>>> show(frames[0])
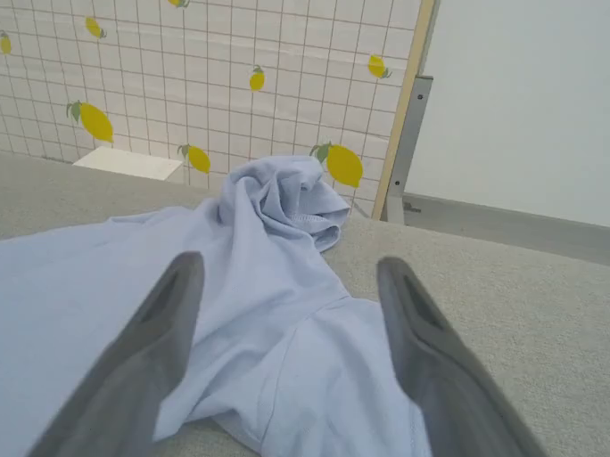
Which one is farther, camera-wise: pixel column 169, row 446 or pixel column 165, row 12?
pixel column 165, row 12

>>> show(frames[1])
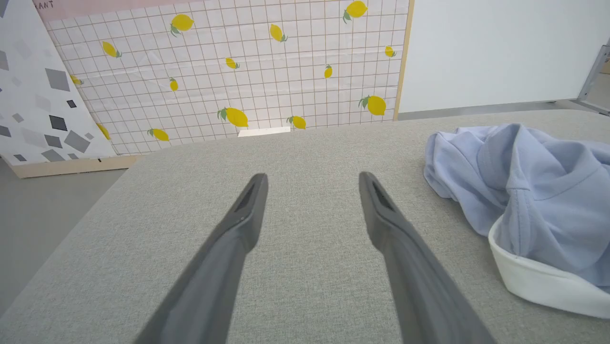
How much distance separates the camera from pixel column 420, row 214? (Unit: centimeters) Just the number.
26.8

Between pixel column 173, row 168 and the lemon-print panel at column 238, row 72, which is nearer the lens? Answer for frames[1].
pixel column 173, row 168

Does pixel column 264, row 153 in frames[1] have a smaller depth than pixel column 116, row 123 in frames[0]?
yes

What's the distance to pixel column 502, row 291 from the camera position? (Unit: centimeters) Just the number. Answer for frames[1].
19.8

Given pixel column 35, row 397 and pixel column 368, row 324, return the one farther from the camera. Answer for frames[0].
pixel column 368, row 324

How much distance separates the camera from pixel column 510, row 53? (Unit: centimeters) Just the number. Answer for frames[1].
108.1

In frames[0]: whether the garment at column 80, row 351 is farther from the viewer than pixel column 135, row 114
no

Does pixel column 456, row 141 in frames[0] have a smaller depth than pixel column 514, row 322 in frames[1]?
no

